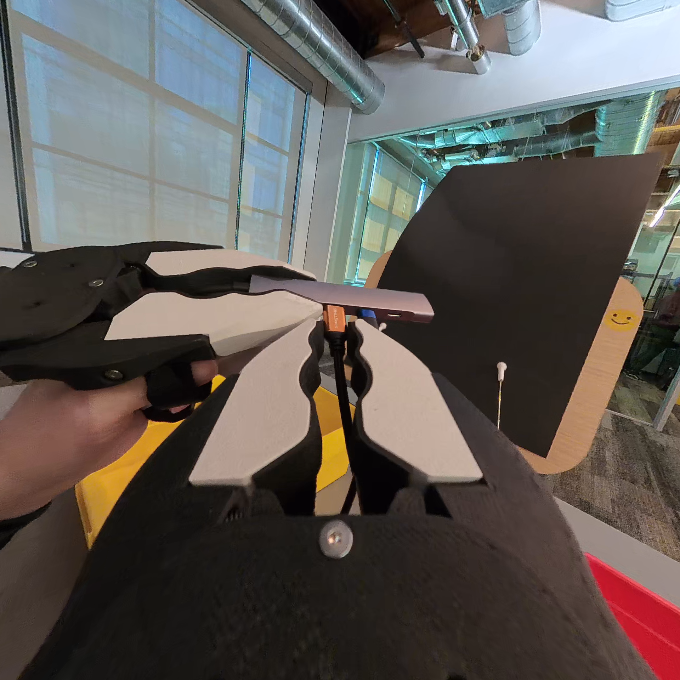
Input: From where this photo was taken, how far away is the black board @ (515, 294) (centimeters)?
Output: Roughly 36.3 centimeters.
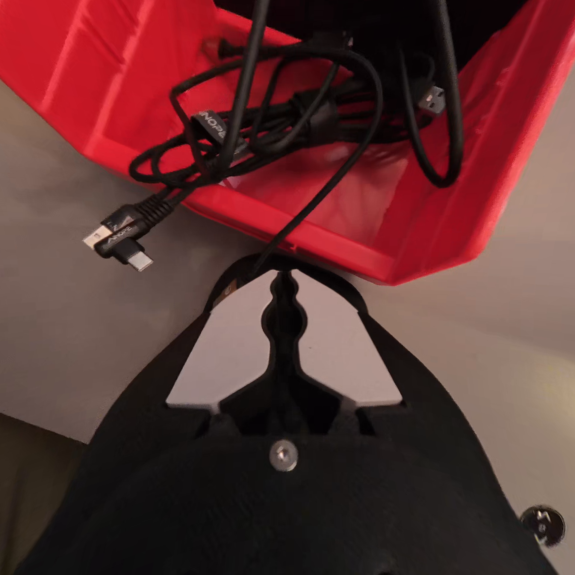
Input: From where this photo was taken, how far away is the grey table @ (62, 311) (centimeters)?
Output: Roughly 20.2 centimeters.
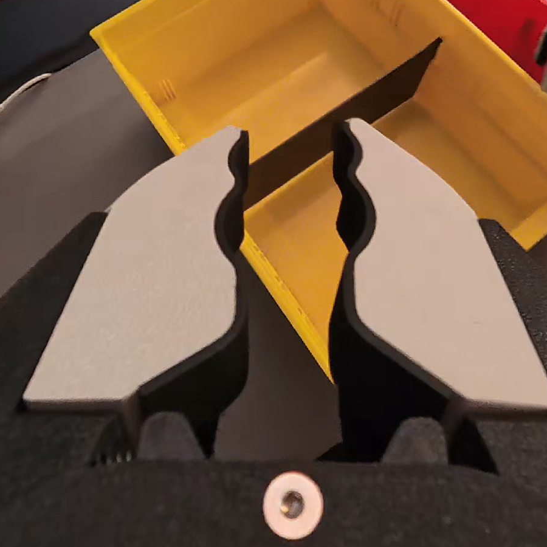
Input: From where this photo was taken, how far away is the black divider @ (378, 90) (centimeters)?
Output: Roughly 34.1 centimeters.
